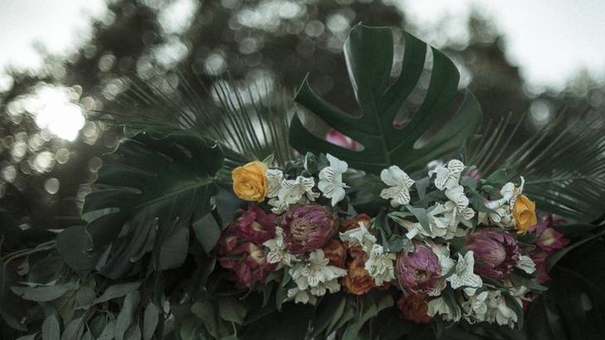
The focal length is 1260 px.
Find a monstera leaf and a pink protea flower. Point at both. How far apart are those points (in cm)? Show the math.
Monstera leaf: pixel (393, 105), depth: about 228.9 cm
Pink protea flower: pixel (247, 246), depth: about 222.3 cm
Difference across the image: about 36.3 cm
Depth difference = 228.9 - 222.3 = 6.6 cm
Total distance = sqrt(difference across the image^2 + depth difference^2) = sqrt(36.3^2 + 6.6^2) = 36.9 cm
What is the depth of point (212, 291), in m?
2.28
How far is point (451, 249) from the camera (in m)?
2.16
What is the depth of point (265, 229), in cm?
221.8
